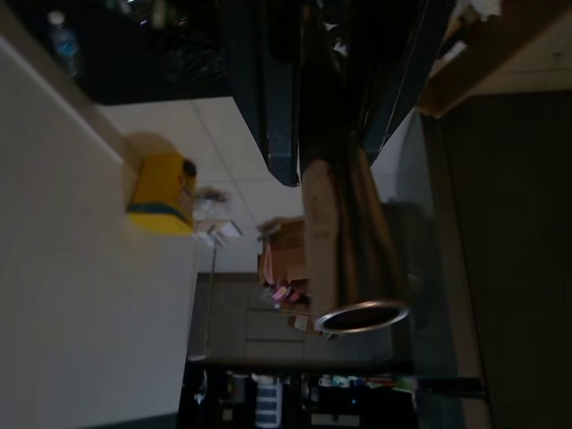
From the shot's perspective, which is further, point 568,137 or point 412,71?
point 568,137

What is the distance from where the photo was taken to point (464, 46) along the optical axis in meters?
0.876

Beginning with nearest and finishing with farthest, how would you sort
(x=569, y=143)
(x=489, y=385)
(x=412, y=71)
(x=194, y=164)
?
(x=412, y=71), (x=489, y=385), (x=569, y=143), (x=194, y=164)

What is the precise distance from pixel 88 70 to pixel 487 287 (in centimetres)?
124.8

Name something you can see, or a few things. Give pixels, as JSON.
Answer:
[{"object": "wooden broom stick", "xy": [344, 242]}]

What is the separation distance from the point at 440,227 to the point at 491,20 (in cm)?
50.8

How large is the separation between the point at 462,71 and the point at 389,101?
3.189ft

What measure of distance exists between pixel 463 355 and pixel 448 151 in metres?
0.551

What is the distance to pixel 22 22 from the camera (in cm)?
90.3

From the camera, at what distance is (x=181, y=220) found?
1360mm

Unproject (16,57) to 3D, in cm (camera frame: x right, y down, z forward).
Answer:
(-67.9, -42.0, 89.5)

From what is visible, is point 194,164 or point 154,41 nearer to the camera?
point 154,41

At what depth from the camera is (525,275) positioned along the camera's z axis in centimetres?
86.1

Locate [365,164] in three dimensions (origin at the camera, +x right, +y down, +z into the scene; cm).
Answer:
(1.7, -1.2, 7.3)

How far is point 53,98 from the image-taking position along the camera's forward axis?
1.012m

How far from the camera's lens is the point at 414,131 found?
1.148m

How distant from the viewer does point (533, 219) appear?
90.4 cm

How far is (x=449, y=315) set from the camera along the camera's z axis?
2.815 ft
